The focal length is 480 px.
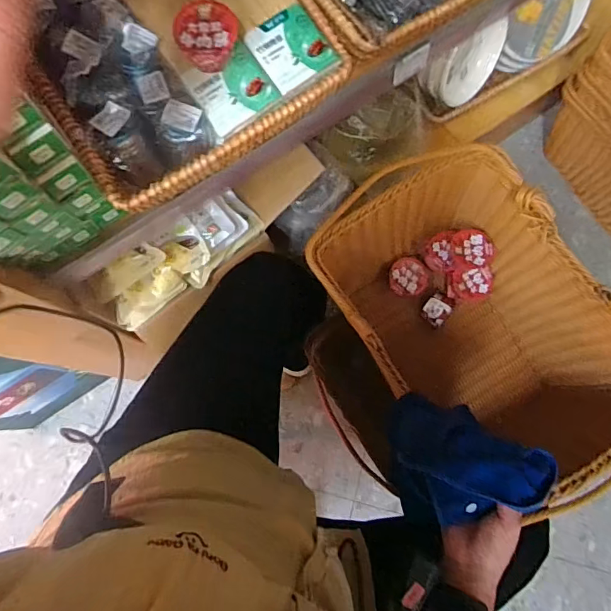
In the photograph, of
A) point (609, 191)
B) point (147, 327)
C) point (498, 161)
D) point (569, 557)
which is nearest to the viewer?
point (498, 161)

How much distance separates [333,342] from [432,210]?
387 mm

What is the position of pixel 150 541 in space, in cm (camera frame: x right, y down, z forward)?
(-8.6, 13.1, 26.4)

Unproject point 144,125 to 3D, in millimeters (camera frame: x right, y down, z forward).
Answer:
(-191, -214, 565)

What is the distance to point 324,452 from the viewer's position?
1088mm

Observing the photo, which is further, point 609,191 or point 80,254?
point 609,191

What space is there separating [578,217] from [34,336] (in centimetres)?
124.6

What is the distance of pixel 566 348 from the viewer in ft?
2.612

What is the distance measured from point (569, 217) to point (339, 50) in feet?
3.015

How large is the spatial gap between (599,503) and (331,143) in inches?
38.81

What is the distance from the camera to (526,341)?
862 mm

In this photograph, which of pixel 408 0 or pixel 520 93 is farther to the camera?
pixel 520 93

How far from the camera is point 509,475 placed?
19.07 inches

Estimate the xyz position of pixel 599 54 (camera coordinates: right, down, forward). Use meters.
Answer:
(0.592, -0.506, 0.958)

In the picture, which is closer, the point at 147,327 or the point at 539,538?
the point at 539,538

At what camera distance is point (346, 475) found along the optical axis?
3.527 feet

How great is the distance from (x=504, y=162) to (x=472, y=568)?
0.544 m

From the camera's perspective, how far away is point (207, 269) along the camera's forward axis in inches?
32.31

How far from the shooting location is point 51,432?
43.83 inches

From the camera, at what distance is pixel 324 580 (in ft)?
1.296

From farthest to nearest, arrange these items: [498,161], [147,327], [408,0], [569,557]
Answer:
[569,557], [147,327], [498,161], [408,0]

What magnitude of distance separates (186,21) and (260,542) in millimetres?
538

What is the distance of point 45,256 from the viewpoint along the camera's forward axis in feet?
1.945
